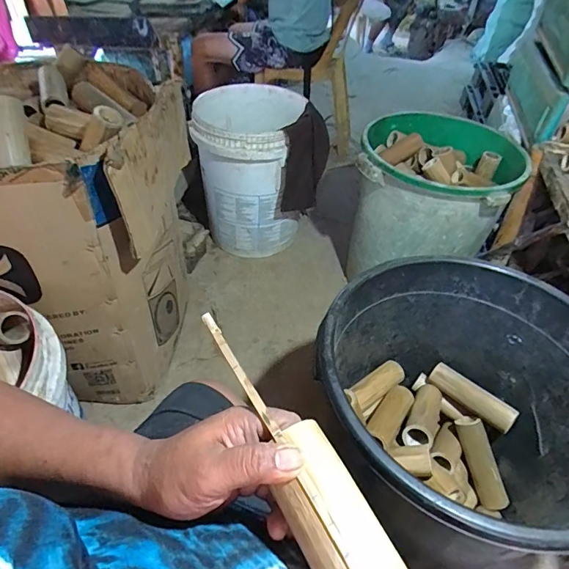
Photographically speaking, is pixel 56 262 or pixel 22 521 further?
pixel 56 262

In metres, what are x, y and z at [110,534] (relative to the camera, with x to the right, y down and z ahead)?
(-0.112, 0.161, 0.270)

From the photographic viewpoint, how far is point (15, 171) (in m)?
0.634

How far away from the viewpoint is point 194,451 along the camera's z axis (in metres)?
0.271

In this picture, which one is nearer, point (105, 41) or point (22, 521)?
point (22, 521)

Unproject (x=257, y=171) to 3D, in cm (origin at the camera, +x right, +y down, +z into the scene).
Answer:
(-8.7, -35.7, 133.2)

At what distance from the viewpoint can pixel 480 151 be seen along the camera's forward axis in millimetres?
1333

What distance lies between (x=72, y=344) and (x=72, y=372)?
9.6cm

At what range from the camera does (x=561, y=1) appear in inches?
52.39

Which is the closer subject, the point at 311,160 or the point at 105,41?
the point at 311,160

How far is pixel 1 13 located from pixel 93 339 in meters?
1.903

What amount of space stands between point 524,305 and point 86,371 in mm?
955

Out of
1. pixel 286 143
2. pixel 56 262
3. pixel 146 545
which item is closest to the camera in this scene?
pixel 146 545

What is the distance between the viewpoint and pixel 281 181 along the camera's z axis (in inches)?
53.80

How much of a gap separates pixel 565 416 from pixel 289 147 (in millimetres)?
984

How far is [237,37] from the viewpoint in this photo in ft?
6.013

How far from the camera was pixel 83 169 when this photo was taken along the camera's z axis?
67.5 centimetres

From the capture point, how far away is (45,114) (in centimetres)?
81.8

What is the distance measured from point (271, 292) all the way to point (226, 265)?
0.214 meters

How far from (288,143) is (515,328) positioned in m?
0.827

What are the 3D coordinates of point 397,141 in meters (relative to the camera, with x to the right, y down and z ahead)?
(0.346, -0.436, 1.284)

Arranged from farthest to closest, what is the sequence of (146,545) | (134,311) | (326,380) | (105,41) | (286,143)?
(105,41) > (286,143) > (134,311) > (326,380) > (146,545)

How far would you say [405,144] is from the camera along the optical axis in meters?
1.250
